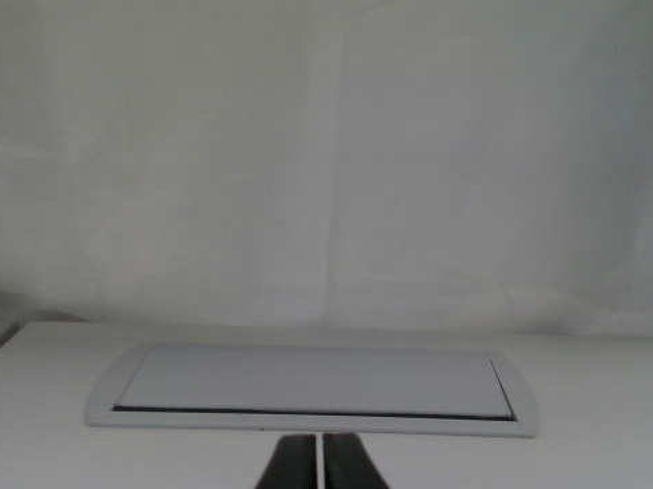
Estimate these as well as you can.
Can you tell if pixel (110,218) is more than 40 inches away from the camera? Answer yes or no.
no
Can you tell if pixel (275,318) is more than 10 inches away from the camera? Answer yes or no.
yes
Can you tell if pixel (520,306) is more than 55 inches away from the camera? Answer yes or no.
no
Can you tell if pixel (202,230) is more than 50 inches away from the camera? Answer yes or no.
no
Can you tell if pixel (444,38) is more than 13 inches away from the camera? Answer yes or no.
yes
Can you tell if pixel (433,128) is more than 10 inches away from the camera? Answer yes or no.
yes
